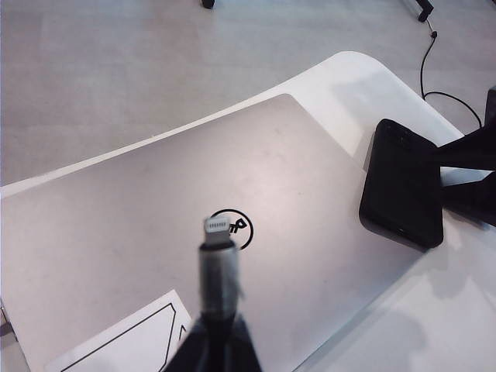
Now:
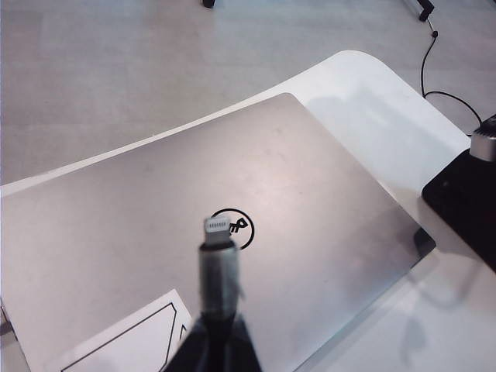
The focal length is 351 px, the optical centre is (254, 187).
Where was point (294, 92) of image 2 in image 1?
[293, 93]
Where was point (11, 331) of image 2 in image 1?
[11, 332]
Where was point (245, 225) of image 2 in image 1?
[244, 225]
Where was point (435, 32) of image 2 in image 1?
[434, 33]
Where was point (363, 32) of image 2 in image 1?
[362, 33]
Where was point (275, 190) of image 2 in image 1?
[274, 190]
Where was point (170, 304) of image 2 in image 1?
[170, 305]
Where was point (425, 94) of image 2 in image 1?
[424, 95]
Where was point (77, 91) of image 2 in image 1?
[77, 92]
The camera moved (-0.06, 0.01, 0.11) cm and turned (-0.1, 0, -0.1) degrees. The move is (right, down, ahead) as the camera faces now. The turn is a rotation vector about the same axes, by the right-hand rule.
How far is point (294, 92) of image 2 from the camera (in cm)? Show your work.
Match in image 1: (293, 93)
Lens distortion: small
Without the rotation = (293, 93) rotated by (0.1, 0, 0.1) degrees = (293, 92)
Disparity in x = 293 - 294 = -1 px, too small to triangulate
Estimated depth ≈ 44.3 cm
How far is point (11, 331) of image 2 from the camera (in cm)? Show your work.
Match in image 1: (11, 332)
Lens distortion: small
Without the rotation = (11, 332) rotated by (0.1, 0, 0.1) degrees = (11, 331)
Disparity in x = 11 - 11 = 0 px, too small to triangulate
Estimated depth ≈ 23.0 cm
